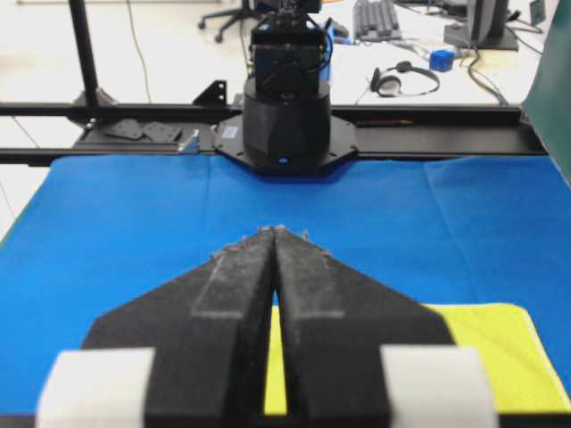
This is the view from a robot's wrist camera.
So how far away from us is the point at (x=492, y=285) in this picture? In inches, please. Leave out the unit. 23.2
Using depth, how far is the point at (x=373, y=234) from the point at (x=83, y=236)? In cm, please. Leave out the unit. 33.1
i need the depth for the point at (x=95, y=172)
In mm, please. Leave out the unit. 792
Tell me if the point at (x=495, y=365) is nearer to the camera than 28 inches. yes
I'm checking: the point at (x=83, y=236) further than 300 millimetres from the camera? yes
